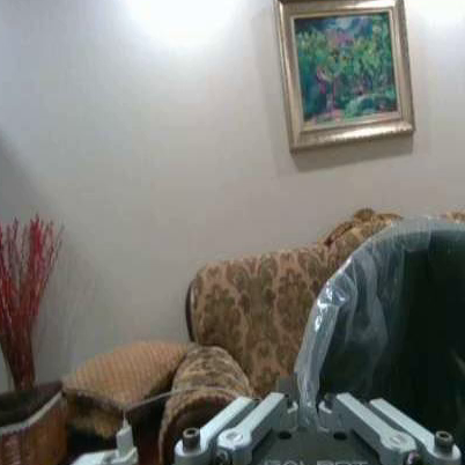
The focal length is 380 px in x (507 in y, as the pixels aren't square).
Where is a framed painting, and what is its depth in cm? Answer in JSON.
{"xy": [342, 39], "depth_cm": 220.9}
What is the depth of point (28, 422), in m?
1.199
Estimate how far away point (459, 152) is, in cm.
241.2
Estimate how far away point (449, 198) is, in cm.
239.7
